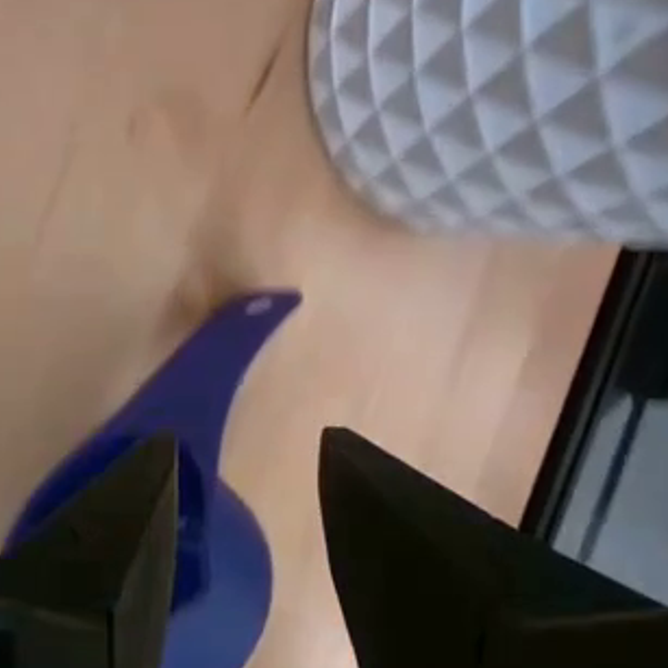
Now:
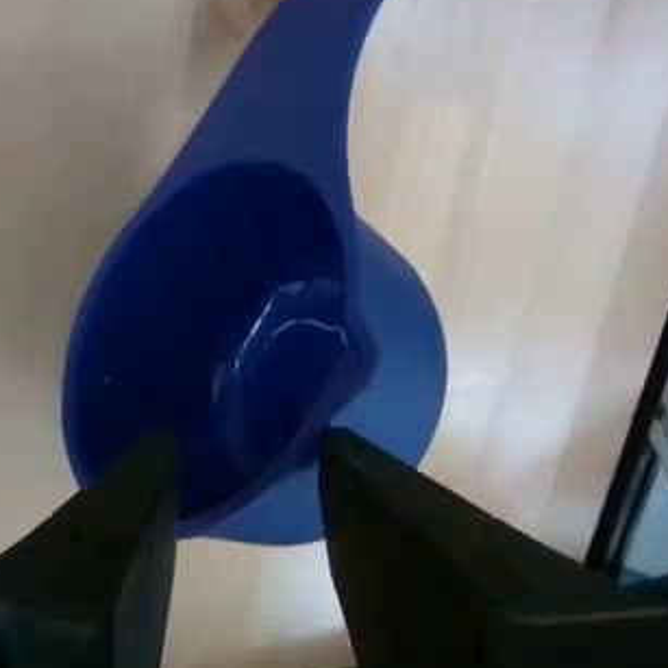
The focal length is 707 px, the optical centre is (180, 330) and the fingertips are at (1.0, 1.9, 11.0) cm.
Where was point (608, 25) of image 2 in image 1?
[453, 368]
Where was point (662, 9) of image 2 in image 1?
[493, 364]
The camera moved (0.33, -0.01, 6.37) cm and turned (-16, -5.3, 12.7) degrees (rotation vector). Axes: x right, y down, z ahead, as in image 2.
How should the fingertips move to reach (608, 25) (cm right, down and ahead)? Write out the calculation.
Same point in image 1: (453, 368)
Lens distortion: small
Corrected for the turn = (453, 368) rotated by (16, 5.3, -12.7) degrees = (522, 92)
Disparity in x = 522 - 608 = -86 px
Pixels from centre = 522 - 180 = 342 px
Depth = (focal length * move right - pixels from centre * move ahead) / disparity = (707 * 0.33 - 342 * 6.37) / (-86) = (233.31 - 2178.54) / (-86) = -1945.23 / (-86) = 22.6 cm
Right of the camera ≈ 13.8 cm
Down from the camera ≈ -9.9 cm
Offset = (right, down, depth) - fingertips = (13.8, -9.9, 22.6) - (1.0, 1.9, 11.0) = (12.8, -11.8, 11.6) cm
Between the fingers? no
